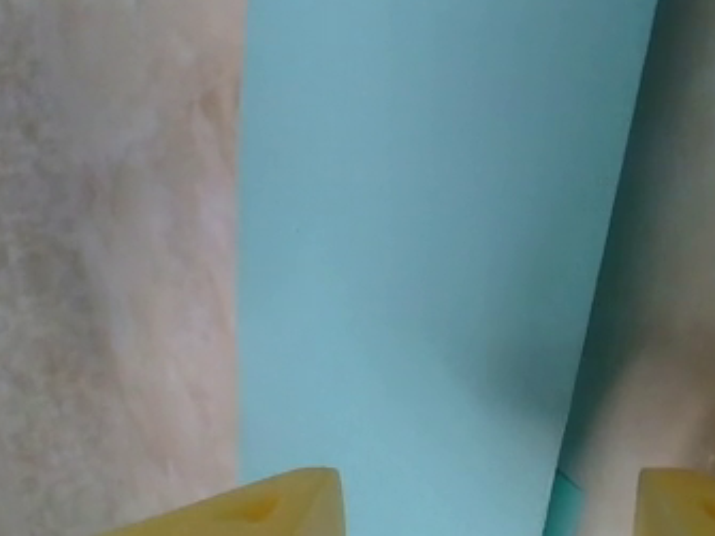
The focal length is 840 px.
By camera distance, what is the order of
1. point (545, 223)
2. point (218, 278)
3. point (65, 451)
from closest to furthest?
point (545, 223), point (218, 278), point (65, 451)

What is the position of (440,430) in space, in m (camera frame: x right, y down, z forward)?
(0.014, 0.026, 0.136)

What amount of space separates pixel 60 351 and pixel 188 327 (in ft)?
0.44

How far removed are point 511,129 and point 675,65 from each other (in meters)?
0.03

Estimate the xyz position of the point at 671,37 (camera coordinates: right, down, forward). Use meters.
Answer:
(0.034, -0.025, 0.085)

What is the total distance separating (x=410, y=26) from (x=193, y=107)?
8.2cm

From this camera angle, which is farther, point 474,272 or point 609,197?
point 474,272

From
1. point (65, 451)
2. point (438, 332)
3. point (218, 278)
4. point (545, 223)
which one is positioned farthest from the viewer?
point (65, 451)

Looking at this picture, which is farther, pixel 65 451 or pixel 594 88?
pixel 65 451

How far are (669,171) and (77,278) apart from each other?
242 mm

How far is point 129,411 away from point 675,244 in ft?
0.72

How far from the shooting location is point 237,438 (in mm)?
205

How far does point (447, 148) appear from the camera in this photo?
11.9cm

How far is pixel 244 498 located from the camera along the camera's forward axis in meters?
0.09

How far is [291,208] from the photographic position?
6.32 inches

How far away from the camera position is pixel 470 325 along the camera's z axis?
0.12 metres

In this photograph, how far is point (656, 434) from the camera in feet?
0.33

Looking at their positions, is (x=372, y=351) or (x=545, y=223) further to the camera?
(x=372, y=351)

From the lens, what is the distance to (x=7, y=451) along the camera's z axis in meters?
0.47

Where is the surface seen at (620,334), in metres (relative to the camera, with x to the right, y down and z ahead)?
(0.032, 0.008, 0.101)

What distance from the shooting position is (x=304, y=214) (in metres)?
0.16

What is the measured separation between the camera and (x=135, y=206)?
0.23 meters

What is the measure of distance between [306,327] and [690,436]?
0.09 meters
